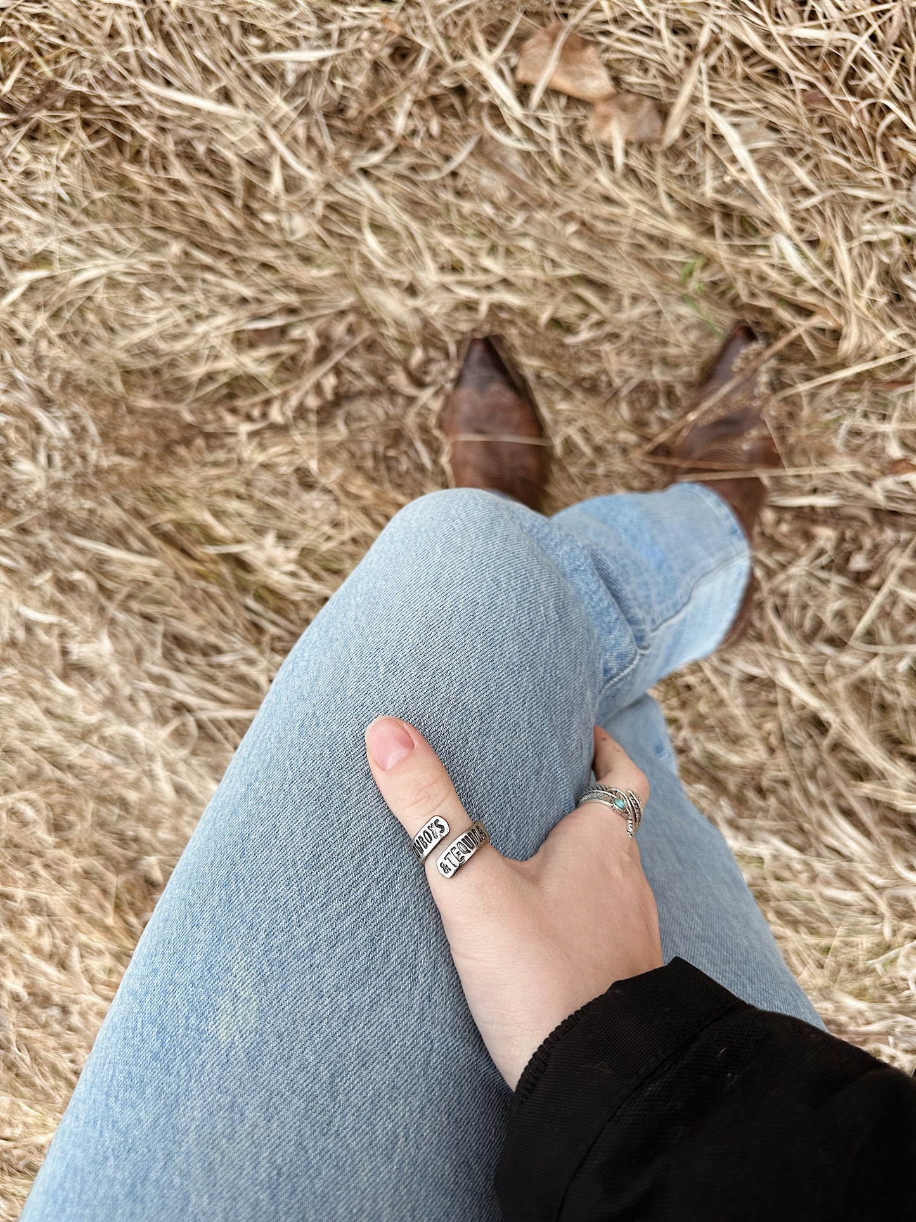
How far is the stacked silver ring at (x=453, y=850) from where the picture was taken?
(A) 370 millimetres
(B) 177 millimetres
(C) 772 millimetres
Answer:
(A) 370 millimetres
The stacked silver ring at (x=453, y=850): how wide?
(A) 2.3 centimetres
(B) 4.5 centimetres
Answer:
(A) 2.3 centimetres
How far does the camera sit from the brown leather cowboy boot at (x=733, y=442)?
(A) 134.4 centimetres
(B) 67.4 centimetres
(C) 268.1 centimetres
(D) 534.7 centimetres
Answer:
(B) 67.4 centimetres
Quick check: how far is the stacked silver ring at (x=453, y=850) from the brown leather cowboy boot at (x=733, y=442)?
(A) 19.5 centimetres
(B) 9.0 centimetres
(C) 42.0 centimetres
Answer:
(C) 42.0 centimetres
